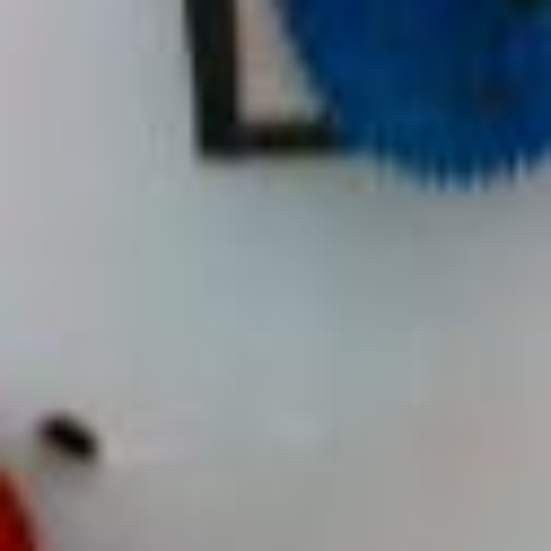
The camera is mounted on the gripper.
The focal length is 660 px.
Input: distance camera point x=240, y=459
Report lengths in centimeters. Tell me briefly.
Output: From where the picture was taken, point x=240, y=459 is about 35.7 centimeters away.
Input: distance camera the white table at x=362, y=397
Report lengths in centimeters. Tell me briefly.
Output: From where the picture was taken, the white table at x=362, y=397 is about 34.0 centimeters away.
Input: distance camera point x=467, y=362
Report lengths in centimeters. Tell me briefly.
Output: From where the picture was taken, point x=467, y=362 is about 32.9 centimeters away.
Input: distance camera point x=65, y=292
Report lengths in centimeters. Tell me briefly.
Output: From where the picture was taken, point x=65, y=292 is about 34.4 centimeters away.
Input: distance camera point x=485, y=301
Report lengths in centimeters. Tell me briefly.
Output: From where the picture was taken, point x=485, y=301 is about 31.9 centimeters away.
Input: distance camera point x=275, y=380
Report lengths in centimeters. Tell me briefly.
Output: From where the picture was taken, point x=275, y=380 is about 34.3 centimeters away.
